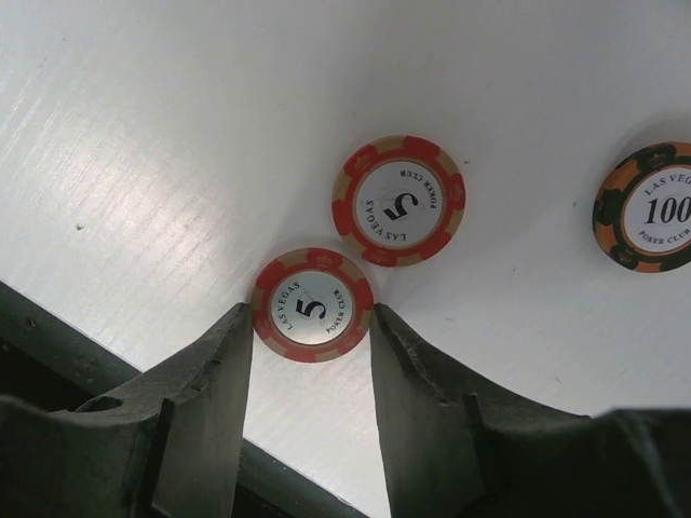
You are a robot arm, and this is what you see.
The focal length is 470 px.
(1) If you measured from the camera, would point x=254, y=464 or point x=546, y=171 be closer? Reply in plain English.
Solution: The nearer one is point x=546, y=171.
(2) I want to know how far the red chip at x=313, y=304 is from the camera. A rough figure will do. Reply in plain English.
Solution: Approximately 149 mm.
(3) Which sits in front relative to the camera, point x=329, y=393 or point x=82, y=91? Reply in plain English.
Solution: Point x=82, y=91 is the nearer one.
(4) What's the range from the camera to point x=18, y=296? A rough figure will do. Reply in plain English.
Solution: Estimated at 149 mm.
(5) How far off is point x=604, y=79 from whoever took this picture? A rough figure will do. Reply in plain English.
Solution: That's 135 mm.
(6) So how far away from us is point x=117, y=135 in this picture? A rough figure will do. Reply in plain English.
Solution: Maybe 129 mm.
